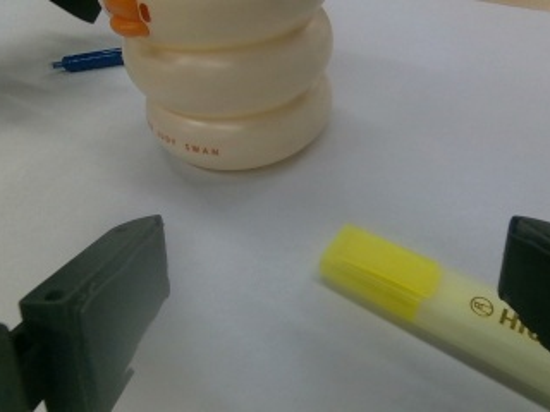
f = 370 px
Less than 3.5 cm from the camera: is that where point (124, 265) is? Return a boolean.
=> False
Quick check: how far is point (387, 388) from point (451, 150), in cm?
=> I get 13.1 cm.
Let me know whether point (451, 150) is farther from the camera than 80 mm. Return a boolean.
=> True
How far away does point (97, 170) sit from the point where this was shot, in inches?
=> Point (97, 170) sits about 8.2 in away.
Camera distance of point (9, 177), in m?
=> Around 0.212 m.
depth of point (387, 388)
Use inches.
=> Maybe 4.7 in.
